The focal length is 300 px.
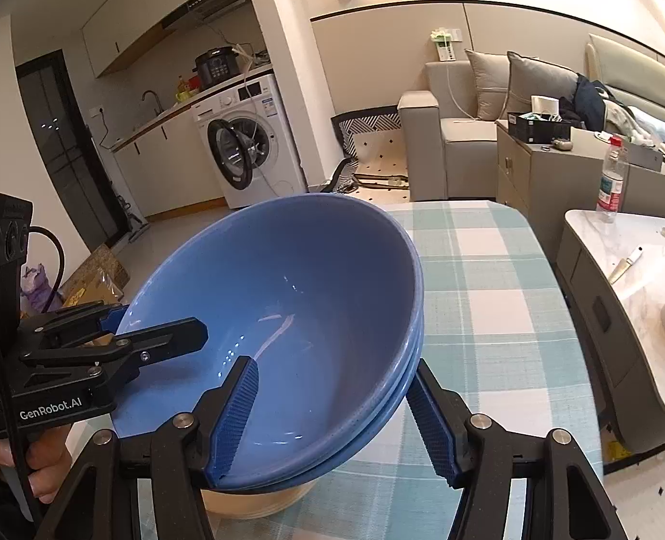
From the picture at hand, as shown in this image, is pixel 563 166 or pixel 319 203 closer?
pixel 319 203

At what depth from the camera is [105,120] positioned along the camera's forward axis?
6.017ft

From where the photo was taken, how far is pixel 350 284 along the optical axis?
0.164 meters

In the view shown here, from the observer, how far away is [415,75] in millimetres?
1592

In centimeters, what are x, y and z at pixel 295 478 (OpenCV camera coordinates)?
(-1.1, 6.3, 7.3)

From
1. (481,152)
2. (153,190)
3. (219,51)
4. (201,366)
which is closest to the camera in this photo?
(201,366)

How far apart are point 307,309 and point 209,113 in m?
1.847

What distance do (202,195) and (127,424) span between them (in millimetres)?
2327

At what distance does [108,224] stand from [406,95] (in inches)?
102.33

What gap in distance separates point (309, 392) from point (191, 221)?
2.314m

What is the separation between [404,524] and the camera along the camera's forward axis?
6.40 inches

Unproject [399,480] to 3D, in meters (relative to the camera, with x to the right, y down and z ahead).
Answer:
(0.057, 0.175, 0.196)

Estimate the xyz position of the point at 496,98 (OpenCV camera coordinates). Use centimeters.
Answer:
(92.3, -99.1, 126.9)

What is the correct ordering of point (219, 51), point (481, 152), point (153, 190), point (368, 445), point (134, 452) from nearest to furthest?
point (134, 452)
point (368, 445)
point (481, 152)
point (219, 51)
point (153, 190)

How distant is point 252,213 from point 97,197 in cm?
276.5

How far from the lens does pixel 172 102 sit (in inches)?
80.65

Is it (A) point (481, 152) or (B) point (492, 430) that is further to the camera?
(A) point (481, 152)

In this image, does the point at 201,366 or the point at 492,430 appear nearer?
the point at 492,430

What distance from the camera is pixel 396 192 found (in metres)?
1.620

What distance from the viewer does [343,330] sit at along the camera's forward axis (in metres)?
0.163

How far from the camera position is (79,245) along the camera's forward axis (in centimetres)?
134.2

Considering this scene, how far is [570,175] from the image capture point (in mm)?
574

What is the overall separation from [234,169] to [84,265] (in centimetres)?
113.1
